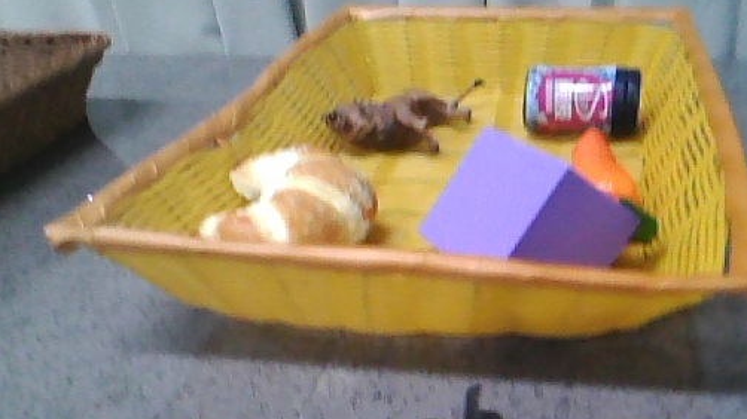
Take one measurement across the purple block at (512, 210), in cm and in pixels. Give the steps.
Real size ≈ 8.2 cm
Edges: (449, 181), (615, 257)
Apparent size = sqrt((615 - 449)^2 + (257 - 181)^2) = 183 px
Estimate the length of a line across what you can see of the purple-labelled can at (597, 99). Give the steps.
Real size ≈ 7.8 cm
Edges: (524, 97), (640, 101)
Apparent size = sqrt((640 - 524)^2 + (101 - 97)^2) = 116 px
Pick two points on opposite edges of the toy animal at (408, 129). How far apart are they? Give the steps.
Real size ≈ 3.9 cm
Edges: (403, 95), (412, 149)
Apparent size = sqrt((412 - 403)^2 + (149 - 95)^2) = 55 px
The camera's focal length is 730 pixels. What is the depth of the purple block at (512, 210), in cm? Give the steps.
Distance from the camera = focal length * real size / apparent size = 730 * 8.2 / 183 = 32.7 cm
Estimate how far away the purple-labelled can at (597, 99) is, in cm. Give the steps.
Distance from the camera = focal length * real size / apparent size = 730 * 7.8 / 116 = 49.1 cm
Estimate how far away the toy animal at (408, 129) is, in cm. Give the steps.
Distance from the camera = focal length * real size / apparent size = 730 * 3.9 / 55 = 51.8 cm
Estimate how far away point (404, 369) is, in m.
0.330
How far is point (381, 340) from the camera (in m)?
0.349
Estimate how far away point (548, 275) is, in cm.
27.4
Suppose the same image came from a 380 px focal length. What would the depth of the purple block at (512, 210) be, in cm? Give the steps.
Distance from the camera = focal length * real size / apparent size = 380 * 8.2 / 183 = 17.0 cm
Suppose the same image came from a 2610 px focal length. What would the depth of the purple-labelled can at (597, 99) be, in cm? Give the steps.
Distance from the camera = focal length * real size / apparent size = 2610 * 7.8 / 116 = 175.5 cm
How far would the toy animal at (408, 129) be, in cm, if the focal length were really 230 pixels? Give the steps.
Distance from the camera = focal length * real size / apparent size = 230 * 3.9 / 55 = 16.3 cm
